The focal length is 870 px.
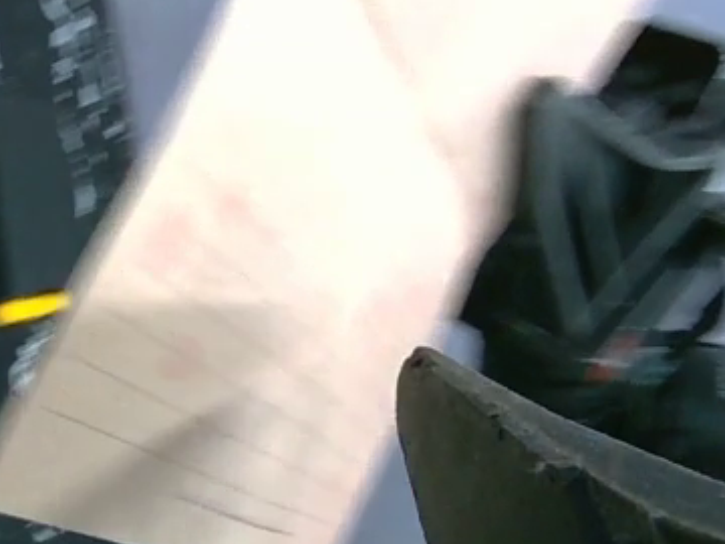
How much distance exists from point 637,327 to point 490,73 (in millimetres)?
105

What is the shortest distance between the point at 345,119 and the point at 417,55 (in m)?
0.024

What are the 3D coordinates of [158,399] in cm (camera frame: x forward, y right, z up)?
(17.2, -4.1, -2.6)

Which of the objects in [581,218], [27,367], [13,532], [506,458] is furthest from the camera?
[27,367]

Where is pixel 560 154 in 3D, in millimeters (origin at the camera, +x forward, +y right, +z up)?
(242, 49, 31)

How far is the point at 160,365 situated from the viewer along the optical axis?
17.0 centimetres

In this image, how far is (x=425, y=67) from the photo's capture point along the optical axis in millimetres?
202

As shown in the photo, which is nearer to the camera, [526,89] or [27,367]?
[526,89]

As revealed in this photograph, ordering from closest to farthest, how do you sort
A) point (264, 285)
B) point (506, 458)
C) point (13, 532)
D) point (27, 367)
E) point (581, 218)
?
point (506, 458) → point (264, 285) → point (581, 218) → point (13, 532) → point (27, 367)

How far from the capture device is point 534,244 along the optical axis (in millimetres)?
252

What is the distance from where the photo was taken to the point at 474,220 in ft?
0.791

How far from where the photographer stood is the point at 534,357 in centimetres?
28.4

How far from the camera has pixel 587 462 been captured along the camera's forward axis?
0.099 m

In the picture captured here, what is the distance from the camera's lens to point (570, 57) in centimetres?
24.0

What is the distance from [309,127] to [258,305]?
0.127 feet

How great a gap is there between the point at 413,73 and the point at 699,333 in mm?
199

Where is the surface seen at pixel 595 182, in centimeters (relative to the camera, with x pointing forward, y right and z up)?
(26.7, 6.3, 2.6)

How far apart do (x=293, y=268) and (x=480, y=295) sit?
101 mm

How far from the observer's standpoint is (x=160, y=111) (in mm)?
929

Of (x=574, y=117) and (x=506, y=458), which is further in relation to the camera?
(x=574, y=117)

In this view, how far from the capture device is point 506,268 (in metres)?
0.265

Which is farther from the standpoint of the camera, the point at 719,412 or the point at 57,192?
the point at 57,192

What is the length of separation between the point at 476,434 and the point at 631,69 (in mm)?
278
